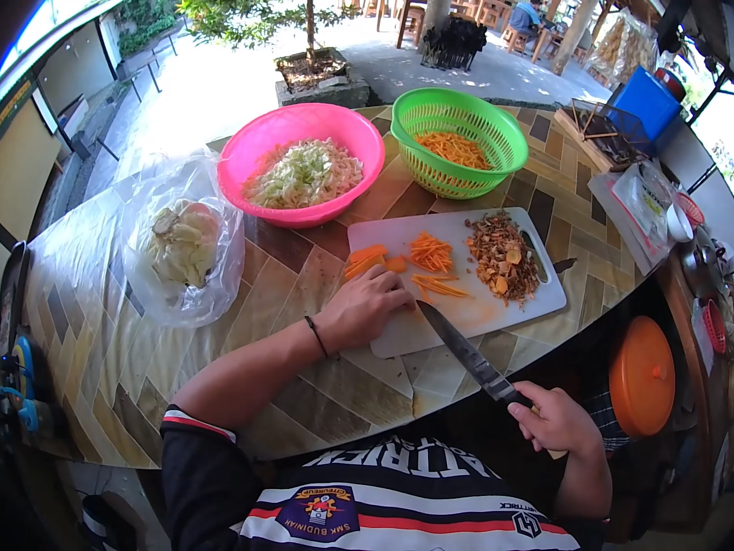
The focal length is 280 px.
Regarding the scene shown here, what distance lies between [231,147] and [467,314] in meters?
0.436

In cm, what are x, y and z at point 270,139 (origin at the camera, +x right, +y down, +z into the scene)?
(-17.8, -24.1, 44.4)

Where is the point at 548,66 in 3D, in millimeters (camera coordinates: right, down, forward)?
(3187, -3775, 3223)

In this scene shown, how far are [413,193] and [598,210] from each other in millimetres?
483

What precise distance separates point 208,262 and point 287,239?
0.125 metres

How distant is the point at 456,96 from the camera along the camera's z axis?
401 mm

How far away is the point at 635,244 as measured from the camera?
0.444m

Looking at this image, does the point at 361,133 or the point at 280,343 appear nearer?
the point at 280,343

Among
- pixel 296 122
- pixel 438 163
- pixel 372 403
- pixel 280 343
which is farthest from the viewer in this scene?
pixel 296 122

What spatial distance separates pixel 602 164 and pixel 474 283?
0.636m

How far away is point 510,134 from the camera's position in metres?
0.402

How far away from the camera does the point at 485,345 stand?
0.363 meters

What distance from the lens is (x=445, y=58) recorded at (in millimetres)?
2344

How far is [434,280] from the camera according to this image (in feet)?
1.261

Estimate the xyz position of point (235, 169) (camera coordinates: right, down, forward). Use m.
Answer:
(-0.212, -0.165, 0.393)

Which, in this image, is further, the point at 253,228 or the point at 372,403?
the point at 253,228

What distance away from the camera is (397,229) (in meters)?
0.422

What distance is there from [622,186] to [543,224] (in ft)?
1.265

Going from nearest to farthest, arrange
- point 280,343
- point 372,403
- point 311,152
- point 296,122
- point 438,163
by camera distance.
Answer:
point 280,343 < point 372,403 < point 438,163 < point 311,152 < point 296,122

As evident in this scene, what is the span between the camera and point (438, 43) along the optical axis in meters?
2.090

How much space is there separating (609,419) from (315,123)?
0.921 metres

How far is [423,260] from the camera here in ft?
1.298

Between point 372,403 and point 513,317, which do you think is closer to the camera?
point 372,403
